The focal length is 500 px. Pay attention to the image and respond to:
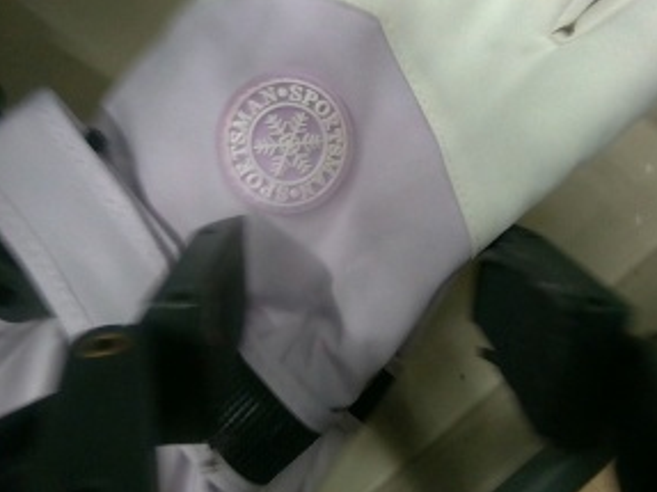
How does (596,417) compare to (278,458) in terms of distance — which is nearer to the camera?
(596,417)

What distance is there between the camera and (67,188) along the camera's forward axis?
10.9 centimetres

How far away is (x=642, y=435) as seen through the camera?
6.3 cm

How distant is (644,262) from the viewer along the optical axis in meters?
0.169

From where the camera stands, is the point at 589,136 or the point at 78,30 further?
the point at 78,30

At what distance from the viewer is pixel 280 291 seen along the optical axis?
0.094 metres

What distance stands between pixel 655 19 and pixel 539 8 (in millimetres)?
21

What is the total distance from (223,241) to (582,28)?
78 millimetres

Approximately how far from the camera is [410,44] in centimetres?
9.3

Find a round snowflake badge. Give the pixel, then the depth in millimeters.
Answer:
(287, 140), 93 millimeters

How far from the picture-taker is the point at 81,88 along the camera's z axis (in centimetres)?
17.9

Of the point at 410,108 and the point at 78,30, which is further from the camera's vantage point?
the point at 78,30

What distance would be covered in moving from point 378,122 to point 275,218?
0.027 metres

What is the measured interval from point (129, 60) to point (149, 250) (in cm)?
12.3

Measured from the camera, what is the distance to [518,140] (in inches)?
3.62

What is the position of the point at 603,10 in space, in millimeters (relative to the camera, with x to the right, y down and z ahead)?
(52, -45, 94)

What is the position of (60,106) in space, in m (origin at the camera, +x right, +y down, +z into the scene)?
(-0.062, -0.032, 0.112)

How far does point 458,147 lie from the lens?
0.092 meters
